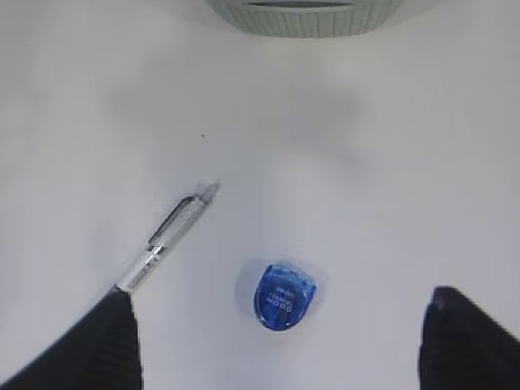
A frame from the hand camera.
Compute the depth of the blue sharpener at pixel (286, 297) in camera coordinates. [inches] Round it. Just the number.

16

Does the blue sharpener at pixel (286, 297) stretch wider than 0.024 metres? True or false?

True.

